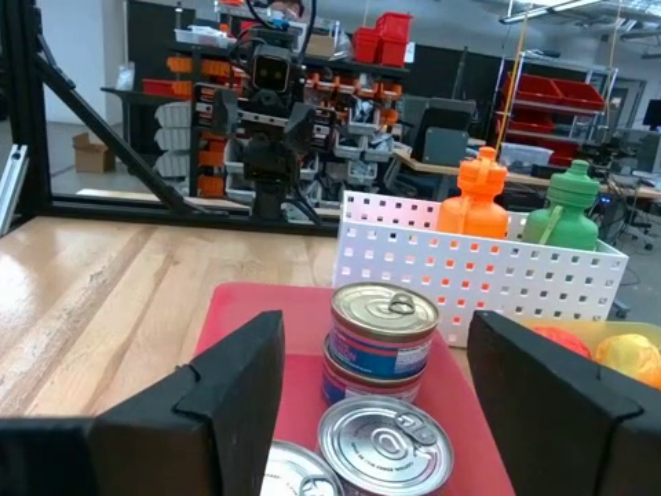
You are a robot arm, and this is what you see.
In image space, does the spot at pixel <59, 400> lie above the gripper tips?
no
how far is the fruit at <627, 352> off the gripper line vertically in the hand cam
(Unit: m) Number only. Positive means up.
-0.14
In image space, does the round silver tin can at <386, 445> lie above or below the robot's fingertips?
below
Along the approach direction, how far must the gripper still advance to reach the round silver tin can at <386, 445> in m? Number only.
0.12
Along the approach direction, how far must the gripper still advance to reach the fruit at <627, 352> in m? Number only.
0.20
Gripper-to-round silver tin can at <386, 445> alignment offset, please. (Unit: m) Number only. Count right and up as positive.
0.02, -0.16
